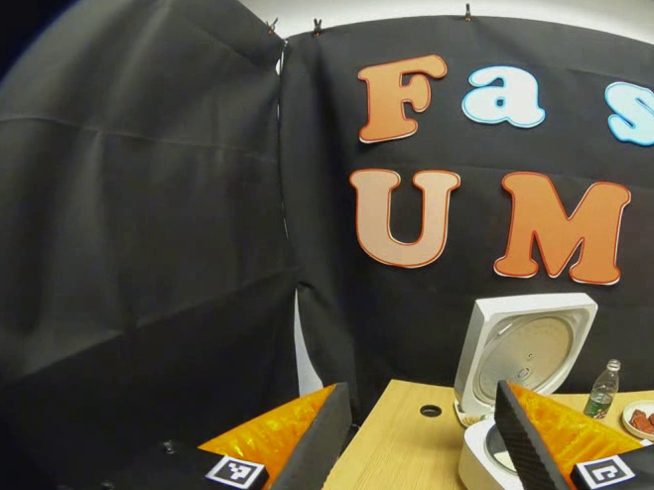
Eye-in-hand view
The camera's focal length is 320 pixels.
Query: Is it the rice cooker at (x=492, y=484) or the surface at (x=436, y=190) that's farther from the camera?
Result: the surface at (x=436, y=190)
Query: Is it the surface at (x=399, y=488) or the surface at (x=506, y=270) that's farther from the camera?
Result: the surface at (x=506, y=270)
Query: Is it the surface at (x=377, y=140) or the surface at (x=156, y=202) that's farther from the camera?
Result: the surface at (x=377, y=140)
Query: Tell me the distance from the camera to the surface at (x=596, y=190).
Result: about 22.6 in
